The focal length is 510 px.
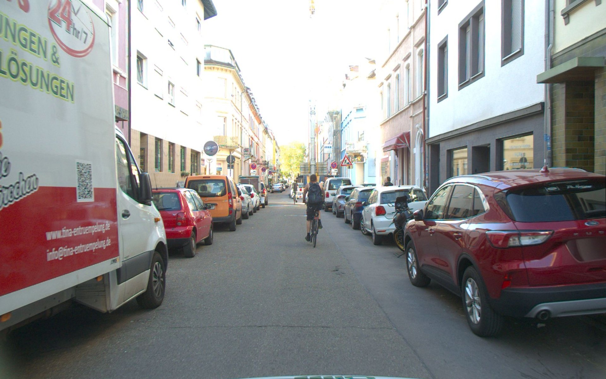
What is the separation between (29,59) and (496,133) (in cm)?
1344

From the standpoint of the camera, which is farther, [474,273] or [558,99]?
[558,99]

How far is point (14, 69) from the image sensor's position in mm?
3178

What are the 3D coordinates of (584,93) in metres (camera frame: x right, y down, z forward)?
(5.90, -1.88, 10.87)

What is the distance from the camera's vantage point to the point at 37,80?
3496 millimetres

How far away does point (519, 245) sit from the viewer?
190 inches

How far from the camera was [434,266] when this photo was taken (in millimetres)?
7067

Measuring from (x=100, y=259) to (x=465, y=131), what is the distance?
14.6m

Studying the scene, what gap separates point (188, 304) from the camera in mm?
6742

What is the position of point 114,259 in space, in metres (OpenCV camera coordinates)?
(-1.78, 0.64, 4.68)

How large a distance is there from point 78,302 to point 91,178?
158 cm

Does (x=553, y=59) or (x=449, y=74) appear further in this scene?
(x=449, y=74)

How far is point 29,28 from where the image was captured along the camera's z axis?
3.42 metres

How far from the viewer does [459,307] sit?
669 centimetres

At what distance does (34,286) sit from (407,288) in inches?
221

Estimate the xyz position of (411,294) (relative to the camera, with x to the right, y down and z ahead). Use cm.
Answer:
(149, 149, 739)

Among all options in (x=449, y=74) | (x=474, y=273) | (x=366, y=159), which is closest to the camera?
(x=474, y=273)

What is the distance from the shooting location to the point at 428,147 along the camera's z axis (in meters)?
21.9

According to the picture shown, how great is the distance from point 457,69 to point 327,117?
4503 centimetres

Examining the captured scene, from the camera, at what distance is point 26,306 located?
317 centimetres

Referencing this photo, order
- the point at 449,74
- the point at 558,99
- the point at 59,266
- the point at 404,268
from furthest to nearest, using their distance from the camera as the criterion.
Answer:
1. the point at 449,74
2. the point at 558,99
3. the point at 404,268
4. the point at 59,266

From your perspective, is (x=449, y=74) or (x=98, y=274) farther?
(x=449, y=74)

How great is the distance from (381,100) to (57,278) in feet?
105
